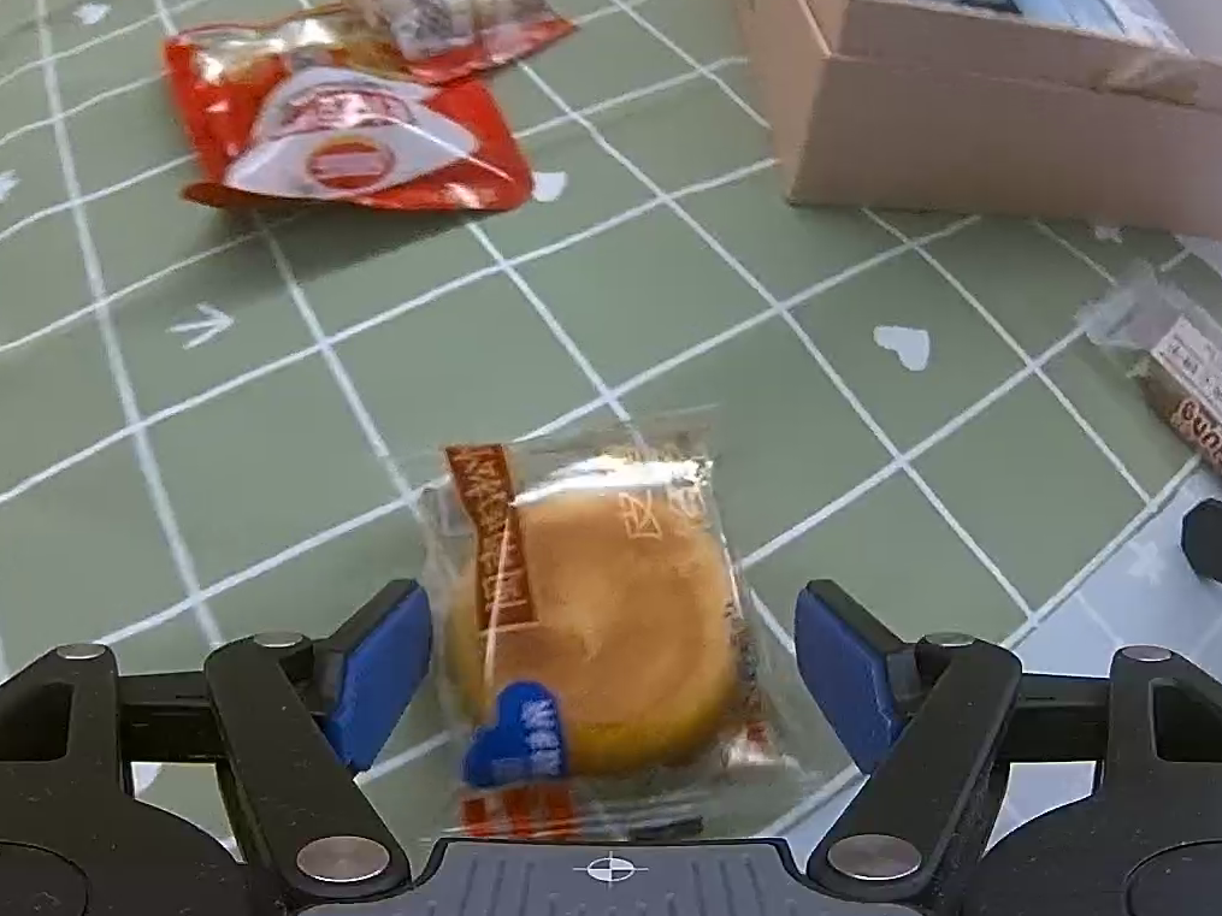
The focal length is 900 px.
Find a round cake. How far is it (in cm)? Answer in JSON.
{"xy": [635, 651], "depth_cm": 13.7}
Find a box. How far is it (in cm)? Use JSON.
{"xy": [902, 104], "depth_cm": 21.9}
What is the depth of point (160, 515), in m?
0.178
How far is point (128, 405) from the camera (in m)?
0.195
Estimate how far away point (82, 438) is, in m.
0.188
